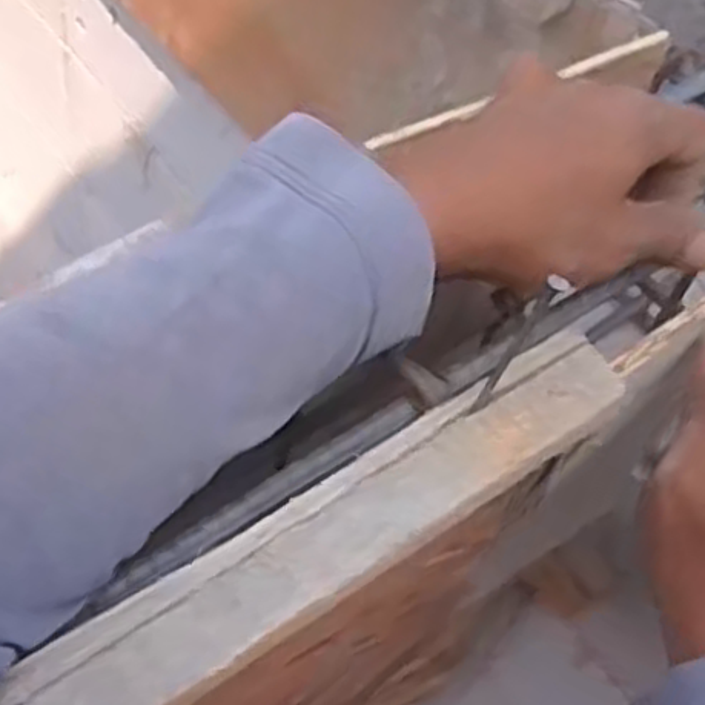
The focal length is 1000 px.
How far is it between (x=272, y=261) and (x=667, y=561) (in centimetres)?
21.3

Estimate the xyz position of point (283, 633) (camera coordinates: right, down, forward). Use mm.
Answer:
(-23, 95, 330)

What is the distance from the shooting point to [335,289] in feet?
1.11

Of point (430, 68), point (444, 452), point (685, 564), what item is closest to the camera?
point (444, 452)

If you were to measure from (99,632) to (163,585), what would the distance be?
2.7 centimetres

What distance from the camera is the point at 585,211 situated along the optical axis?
387mm

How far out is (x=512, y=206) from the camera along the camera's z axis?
0.39m

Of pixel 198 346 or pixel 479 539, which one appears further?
pixel 479 539

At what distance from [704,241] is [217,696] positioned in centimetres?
27.8

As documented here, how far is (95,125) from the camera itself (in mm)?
1258

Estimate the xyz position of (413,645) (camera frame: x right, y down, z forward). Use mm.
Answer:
(37, 178, 599)

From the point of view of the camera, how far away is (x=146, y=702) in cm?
30.1

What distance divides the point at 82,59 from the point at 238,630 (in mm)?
1004

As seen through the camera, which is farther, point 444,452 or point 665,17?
point 665,17

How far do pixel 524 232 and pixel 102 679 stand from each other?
220mm

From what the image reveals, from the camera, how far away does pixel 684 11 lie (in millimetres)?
680

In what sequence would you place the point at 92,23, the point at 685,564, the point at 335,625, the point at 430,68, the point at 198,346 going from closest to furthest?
1. the point at 198,346
2. the point at 685,564
3. the point at 335,625
4. the point at 430,68
5. the point at 92,23

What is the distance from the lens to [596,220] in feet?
1.27

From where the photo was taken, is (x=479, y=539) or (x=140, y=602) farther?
(x=479, y=539)

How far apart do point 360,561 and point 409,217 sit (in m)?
0.12

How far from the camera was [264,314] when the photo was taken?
1.055 feet

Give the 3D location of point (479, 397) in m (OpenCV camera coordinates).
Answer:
(0.047, 0.018, 0.385)

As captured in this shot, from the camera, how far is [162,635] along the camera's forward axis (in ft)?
1.03
